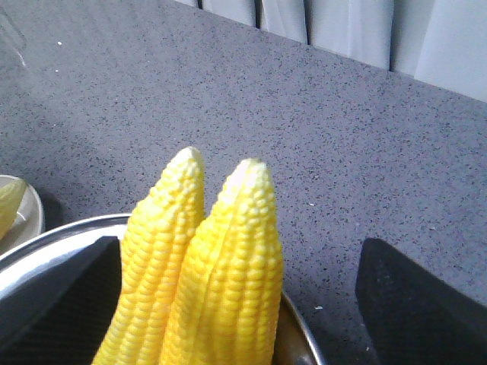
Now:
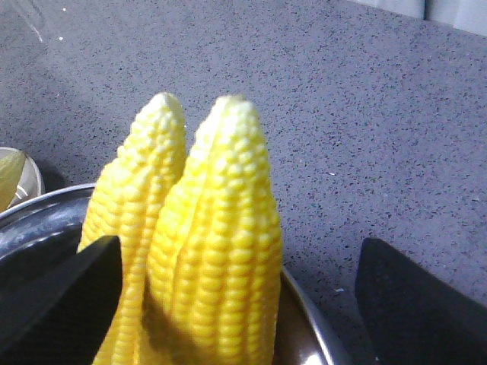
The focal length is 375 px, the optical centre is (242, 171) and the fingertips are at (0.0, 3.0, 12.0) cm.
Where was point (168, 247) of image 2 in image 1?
[201, 267]
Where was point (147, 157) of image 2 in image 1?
[176, 197]
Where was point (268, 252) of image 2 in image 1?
[274, 271]
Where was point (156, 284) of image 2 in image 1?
[190, 297]
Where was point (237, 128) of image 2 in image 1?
[256, 182]
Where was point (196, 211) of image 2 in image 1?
[224, 241]
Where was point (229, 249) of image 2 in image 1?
[247, 269]
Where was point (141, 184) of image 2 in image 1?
[170, 218]
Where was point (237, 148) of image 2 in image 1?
[255, 196]
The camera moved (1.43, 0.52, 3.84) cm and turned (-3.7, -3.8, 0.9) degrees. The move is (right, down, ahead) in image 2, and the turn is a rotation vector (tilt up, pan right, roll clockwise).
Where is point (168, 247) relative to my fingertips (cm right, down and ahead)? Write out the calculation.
Match in image 1: (201, 267)
Lens distortion: small
Corrected for the turn = (201, 267) rotated by (3.7, 3.8, -0.9) degrees = (228, 242)
Disparity in x = 228 - 168 = 60 px
Pixels from centre = 228 - 242 = -14 px
Depth = (focal length * move right - pixels from centre * move ahead) / disparity = (375 * 1.43 - (-14) * 3.84) / 60 = (536.25 - (-53.76)) / 60 = 590.01 / 60 = 9.8 cm
Right of the camera = (x - centre x) * depth / focal length = (168 - 242) * 9.8 / 375 = -1.9 cm
Down from the camera = (y - centre y) * depth / focal length = (247 - 171) * 9.8 / 375 = 2.0 cm
Offset = (right, down, depth) - fingertips = (-1.9, 2.0, 9.8) - (0.0, 3.0, 12.0) = (-1.9, -1.0, -2.2) cm
Between the fingers? maybe
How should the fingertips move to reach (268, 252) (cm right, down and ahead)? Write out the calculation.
Match in image 1: (274, 271)
Lens distortion: small
Corrected for the turn = (274, 271) rotated by (3.7, 3.8, -0.9) degrees = (300, 245)
Disparity in x = 300 - 268 = 32 px
Pixels from centre = 300 - 242 = 58 px
Depth = (focal length * move right - pixels from centre * move ahead) / disparity = (375 * 1.43 - 58 * 3.84) / 32 = (536.25 - 222.72) / 32 = 313.53 / 32 = 9.8 cm
Right of the camera = (x - centre x) * depth / focal length = (268 - 242) * 9.8 / 375 = 0.7 cm
Down from the camera = (y - centre y) * depth / focal length = (252 - 171) * 9.8 / 375 = 2.1 cm
Offset = (right, down, depth) - fingertips = (0.7, 2.1, 9.8) - (0.0, 3.0, 12.0) = (0.7, -0.9, -2.2) cm
Between the fingers? maybe
